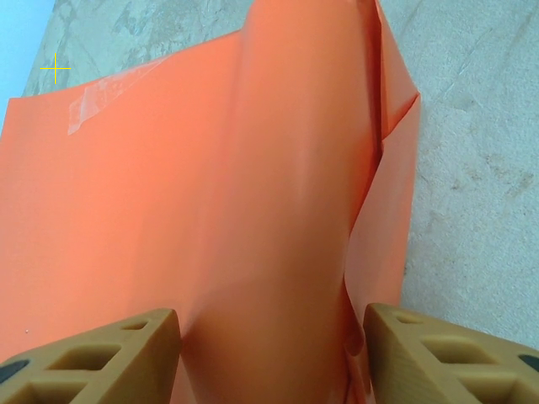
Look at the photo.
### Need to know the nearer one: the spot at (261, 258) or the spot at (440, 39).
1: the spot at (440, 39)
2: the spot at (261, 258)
2

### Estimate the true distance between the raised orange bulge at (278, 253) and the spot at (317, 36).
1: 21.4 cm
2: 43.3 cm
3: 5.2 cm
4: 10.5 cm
3

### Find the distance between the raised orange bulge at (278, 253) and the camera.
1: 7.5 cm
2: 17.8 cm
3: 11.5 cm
1

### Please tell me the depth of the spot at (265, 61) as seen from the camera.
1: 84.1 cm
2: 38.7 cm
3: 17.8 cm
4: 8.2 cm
4

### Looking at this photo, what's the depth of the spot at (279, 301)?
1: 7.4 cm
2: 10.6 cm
1

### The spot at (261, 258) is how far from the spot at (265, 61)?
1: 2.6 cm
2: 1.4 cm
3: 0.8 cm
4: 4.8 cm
4

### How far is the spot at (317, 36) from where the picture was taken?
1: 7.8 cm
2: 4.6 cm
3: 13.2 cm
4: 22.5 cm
1

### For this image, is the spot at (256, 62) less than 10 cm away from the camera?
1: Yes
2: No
1

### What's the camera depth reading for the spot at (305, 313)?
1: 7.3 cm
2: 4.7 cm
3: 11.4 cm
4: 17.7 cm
1

